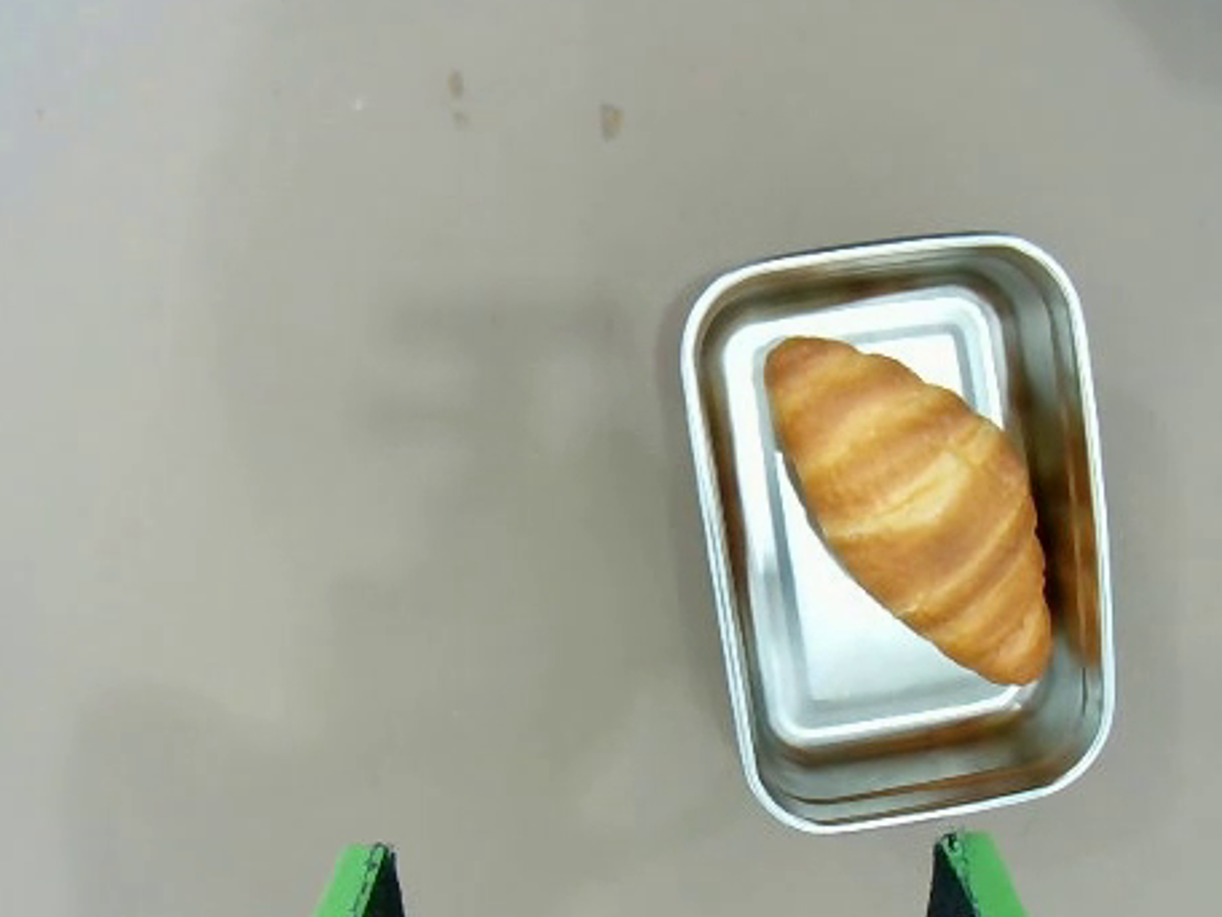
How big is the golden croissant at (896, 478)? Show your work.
Real span ≈ 12.7 cm
Endpoints: (766, 364), (1047, 610)
Span in the image = sqrt((1047 - 766)^2 + (610 - 364)^2) = 373 px
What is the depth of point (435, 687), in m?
0.368
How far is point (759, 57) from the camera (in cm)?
31.1
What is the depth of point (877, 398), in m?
0.297
